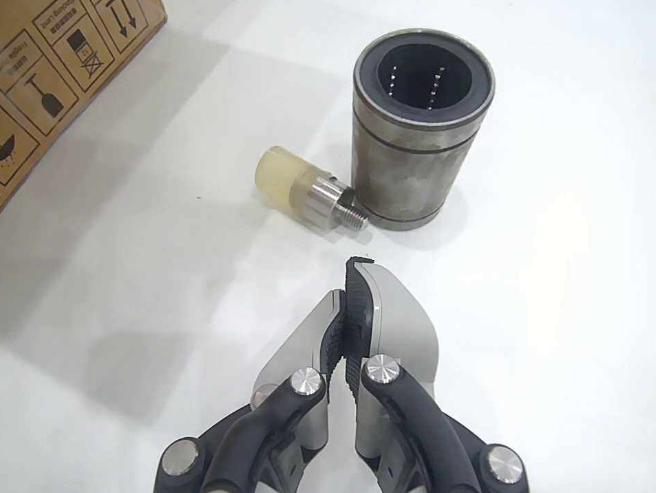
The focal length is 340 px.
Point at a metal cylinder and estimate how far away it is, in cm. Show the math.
Position in the image: (421, 85)
Edges: (421, 224), (425, 29)
Apparent size = √((425 - 421)² + (224 - 29)²) = 195 px
True size ≈ 8.5 cm
Distance from the camera = focal length × true size / apparent size = 340 × 8.5 / 195 = 14.8 cm
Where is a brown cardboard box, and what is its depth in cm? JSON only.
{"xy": [29, 7], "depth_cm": 15.3}
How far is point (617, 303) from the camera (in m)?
0.16
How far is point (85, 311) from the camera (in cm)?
16.2
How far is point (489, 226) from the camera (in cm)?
17.8
